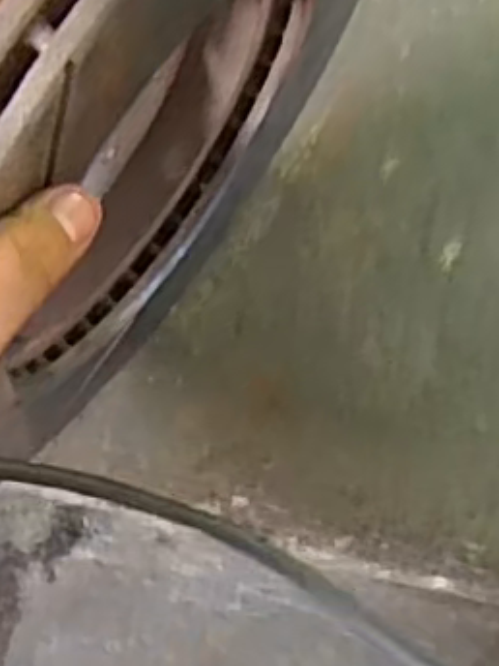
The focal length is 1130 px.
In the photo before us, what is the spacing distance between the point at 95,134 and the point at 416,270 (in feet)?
0.84

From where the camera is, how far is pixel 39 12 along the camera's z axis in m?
0.23

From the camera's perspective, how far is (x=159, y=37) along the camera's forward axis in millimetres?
262

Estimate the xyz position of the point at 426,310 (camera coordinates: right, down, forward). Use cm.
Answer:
(7.5, -0.9, 49.6)

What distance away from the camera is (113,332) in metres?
0.42

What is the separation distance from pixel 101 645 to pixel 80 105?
1.639 ft

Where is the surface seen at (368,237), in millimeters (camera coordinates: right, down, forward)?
(51, -42, 500)

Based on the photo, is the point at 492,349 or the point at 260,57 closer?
the point at 260,57

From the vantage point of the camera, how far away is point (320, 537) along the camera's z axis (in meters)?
0.49

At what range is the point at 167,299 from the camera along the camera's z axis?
19.13 inches

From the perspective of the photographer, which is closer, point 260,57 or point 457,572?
point 260,57

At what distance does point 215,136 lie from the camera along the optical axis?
0.43 meters

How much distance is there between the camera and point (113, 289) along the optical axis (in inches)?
17.13

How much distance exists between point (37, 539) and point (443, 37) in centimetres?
37.8

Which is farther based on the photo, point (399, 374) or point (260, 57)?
point (399, 374)

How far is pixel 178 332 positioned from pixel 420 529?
0.429ft

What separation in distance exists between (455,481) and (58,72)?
0.30m

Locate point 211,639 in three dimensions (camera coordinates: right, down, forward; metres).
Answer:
(-0.024, 0.187, 0.689)

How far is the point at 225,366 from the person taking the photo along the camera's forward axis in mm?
489

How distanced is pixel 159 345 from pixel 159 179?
0.281 feet

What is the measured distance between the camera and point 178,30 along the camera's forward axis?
0.27 m
